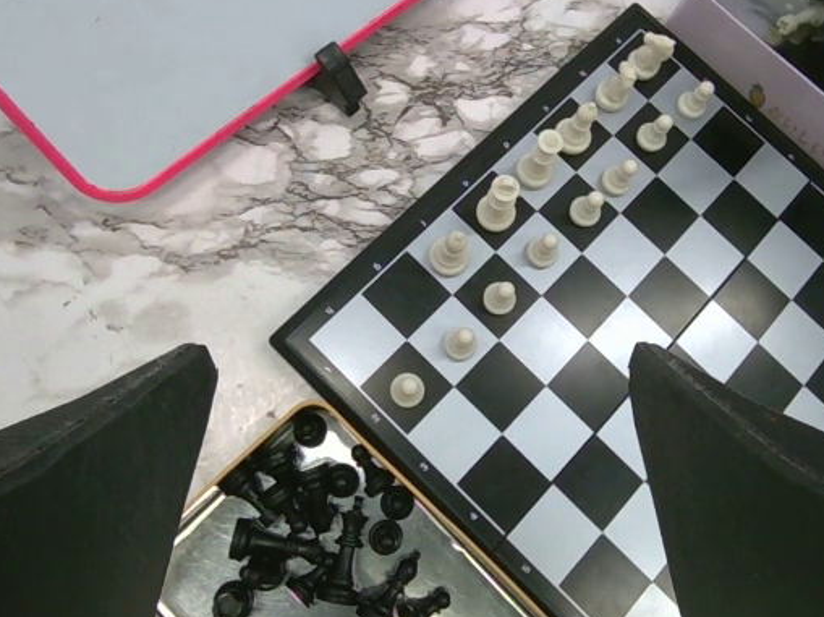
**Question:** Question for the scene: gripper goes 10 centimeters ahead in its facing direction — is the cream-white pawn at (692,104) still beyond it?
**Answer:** yes

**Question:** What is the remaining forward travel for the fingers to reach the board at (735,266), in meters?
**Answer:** 0.156 meters

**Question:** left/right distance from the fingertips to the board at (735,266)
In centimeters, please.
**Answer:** right by 15.7 centimeters

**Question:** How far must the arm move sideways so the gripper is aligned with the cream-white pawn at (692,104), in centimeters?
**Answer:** right by 14.0 centimeters

